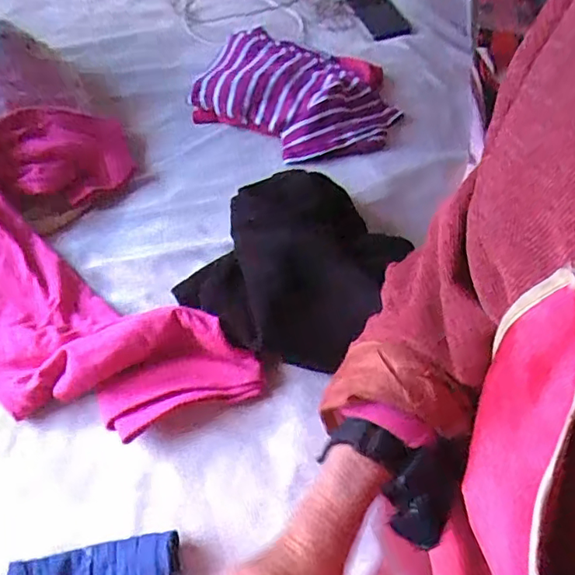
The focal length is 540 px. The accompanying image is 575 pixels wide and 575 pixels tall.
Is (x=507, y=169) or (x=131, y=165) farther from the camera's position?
(x=131, y=165)

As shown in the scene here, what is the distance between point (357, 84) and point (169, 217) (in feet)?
1.314

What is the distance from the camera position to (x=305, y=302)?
61.3 centimetres

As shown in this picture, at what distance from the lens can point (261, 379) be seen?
577 millimetres

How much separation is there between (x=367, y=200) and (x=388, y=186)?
5.8cm

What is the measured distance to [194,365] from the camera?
1.884ft

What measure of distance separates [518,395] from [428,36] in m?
1.068

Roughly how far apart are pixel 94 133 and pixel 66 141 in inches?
2.01

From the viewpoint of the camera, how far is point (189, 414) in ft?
1.801

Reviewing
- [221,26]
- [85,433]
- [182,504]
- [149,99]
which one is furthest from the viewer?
[221,26]

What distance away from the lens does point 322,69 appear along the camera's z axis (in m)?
0.895

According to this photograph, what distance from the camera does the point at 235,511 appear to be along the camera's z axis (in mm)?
512

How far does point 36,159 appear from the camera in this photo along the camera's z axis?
28.56 inches

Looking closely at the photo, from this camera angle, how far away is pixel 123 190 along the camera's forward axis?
787 mm

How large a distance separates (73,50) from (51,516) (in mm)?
867

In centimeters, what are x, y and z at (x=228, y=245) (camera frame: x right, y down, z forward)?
(-7.8, -5.4, 71.0)

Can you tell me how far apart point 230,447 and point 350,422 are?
0.666 ft

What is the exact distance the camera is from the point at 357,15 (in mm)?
1136

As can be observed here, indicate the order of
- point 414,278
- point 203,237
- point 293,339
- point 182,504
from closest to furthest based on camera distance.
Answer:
point 414,278
point 182,504
point 293,339
point 203,237

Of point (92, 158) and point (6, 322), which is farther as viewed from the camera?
point (92, 158)

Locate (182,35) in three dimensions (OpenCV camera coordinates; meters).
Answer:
(-0.204, -0.488, 1.051)

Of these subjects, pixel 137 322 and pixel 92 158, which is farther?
pixel 92 158

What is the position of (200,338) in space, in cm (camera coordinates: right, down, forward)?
(-9.2, 5.3, 57.0)
